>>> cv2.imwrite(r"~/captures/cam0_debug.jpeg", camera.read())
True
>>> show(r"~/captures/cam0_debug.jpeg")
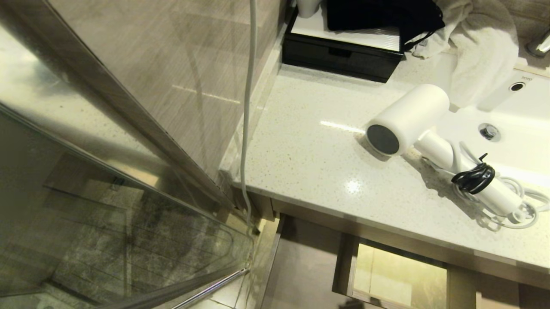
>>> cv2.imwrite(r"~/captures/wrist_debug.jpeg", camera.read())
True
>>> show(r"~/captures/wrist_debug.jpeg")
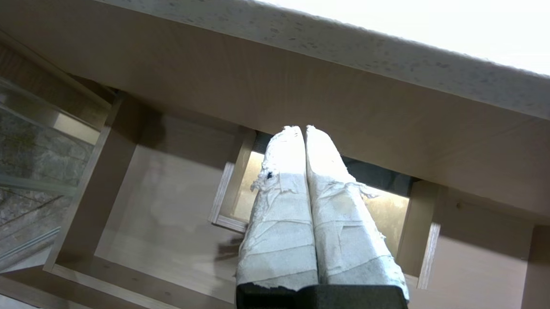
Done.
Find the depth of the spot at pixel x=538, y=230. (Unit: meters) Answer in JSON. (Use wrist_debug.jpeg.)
{"result_m": 0.658}

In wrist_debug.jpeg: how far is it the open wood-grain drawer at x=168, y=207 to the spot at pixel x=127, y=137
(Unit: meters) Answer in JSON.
{"result_m": 0.178}

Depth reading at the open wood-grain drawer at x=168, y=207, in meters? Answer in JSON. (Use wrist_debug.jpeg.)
{"result_m": 0.708}

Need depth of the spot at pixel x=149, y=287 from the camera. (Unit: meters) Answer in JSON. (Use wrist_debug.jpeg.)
{"result_m": 0.615}

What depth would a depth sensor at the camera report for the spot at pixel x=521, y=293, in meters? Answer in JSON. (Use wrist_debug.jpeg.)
{"result_m": 0.667}

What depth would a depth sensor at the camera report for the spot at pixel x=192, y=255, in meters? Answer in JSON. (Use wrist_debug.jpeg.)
{"result_m": 0.689}

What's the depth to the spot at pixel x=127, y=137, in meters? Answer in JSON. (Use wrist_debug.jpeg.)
{"result_m": 0.683}

